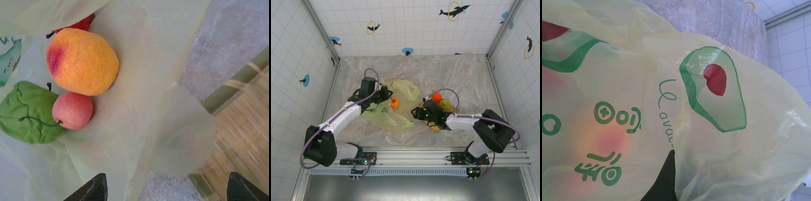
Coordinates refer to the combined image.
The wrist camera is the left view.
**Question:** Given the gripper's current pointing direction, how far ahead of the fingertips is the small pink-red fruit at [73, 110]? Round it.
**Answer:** 11 cm.

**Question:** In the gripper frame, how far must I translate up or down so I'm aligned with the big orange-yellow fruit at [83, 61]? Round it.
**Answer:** Up 4 cm.

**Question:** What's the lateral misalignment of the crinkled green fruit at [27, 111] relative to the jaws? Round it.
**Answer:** Left 15 cm.

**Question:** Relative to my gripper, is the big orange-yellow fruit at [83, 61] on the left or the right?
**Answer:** Left.

